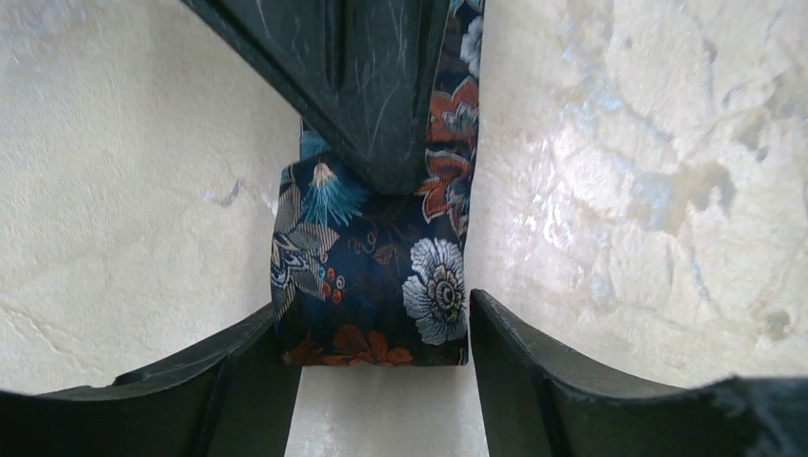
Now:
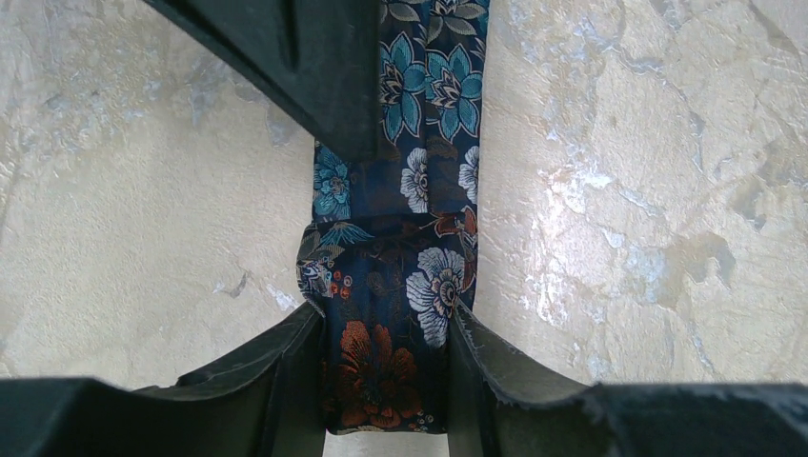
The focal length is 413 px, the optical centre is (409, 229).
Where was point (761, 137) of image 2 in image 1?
[770, 69]
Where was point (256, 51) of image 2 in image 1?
moved
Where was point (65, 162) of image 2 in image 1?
[26, 46]
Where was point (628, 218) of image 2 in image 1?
[637, 143]
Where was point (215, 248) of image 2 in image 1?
[205, 152]
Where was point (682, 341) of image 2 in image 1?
[681, 268]
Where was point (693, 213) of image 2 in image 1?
[699, 142]
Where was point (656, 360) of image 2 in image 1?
[655, 285]
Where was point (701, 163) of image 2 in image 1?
[711, 92]
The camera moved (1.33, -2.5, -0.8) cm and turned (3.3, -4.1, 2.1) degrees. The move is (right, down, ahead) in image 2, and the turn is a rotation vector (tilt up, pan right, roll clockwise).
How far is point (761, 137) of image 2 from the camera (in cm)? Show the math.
In image 1: (770, 69)
Lens distortion: small
Without the rotation = (770, 69) rotated by (-3.3, 4.1, -2.1) degrees = (810, 72)
Shift in y = 72 - 137 = -65 px
Pixels from centre = 72 - 229 = -157 px
Depth = (focal length * move down - pixels from centre * move ahead) / shift = (413 * (-2.5) - (-157) * (-0.8)) / (-65) = (-1032.5 - 125.6) / (-65) = -1158.1 / (-65) = 17.8 cm
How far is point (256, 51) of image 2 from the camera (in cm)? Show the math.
In image 1: it moved, so can't triangulate
Depth: about 9.8 cm
